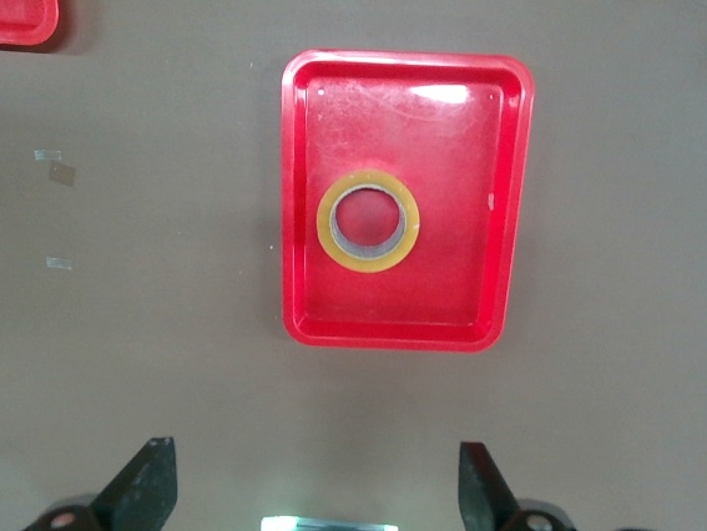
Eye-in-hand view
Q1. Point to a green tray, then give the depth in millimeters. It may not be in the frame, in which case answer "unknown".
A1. unknown

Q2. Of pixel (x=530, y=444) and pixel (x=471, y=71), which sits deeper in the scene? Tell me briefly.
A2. Seen from the camera, of pixel (x=530, y=444) and pixel (x=471, y=71) the further one is pixel (x=530, y=444).

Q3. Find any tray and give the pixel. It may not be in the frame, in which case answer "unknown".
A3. (x=303, y=201)

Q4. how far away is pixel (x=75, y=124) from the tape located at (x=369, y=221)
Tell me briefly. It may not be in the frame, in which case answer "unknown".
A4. Going straight from the tape located at (x=369, y=221) to pixel (x=75, y=124) covers 354 mm.

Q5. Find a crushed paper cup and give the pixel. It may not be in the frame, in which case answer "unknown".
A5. unknown

